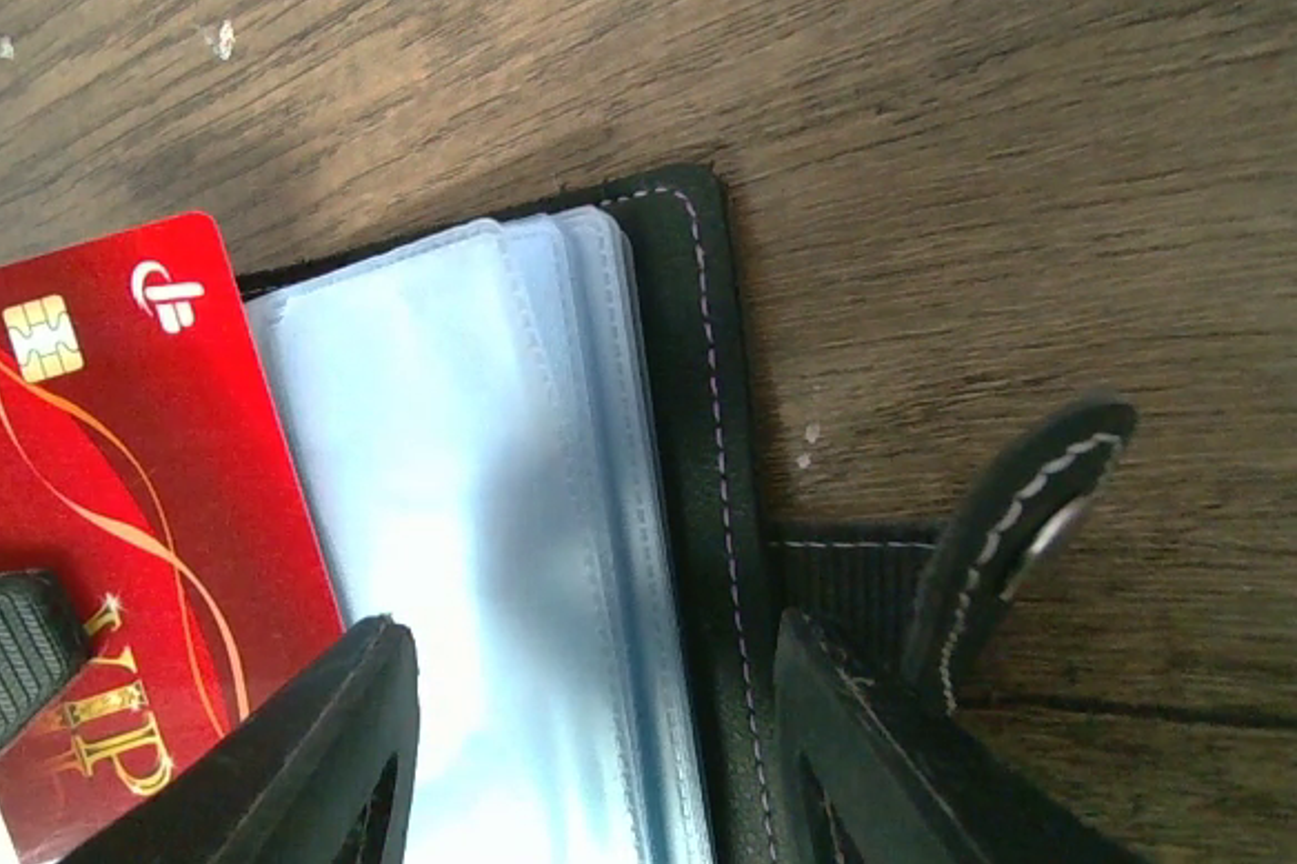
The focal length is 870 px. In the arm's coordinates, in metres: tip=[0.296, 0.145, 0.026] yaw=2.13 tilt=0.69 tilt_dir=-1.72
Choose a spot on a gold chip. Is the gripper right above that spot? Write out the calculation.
Gold chip: pixel (43, 338)
Spot straight below the gripper: (612, 660)
Gap right in the picture: about -0.075 m
Gap up in the picture: about 0.036 m
Picture right, in the arm's axes = (cos(yaw), sin(yaw)) = (cos(2.13), sin(2.13)) = (-0.531, 0.848)
Picture up, in the arm's axes = (-sin(yaw), cos(yaw)) = (-0.848, -0.531)
Move = gap right * picture right + gap up * picture up = -0.075 * (-0.531, 0.848) + 0.036 * (-0.848, -0.531) = (0.009, -0.083) m
New position = tip + move = (0.296, 0.145) + (0.009, -0.083) = (0.305, 0.062) m
Distance to move = sqrt(0.009^2 + (-0.083)^2) = 0.083 m
Lined up (within 0.02 m)? 0.083 >= 0.02, so no
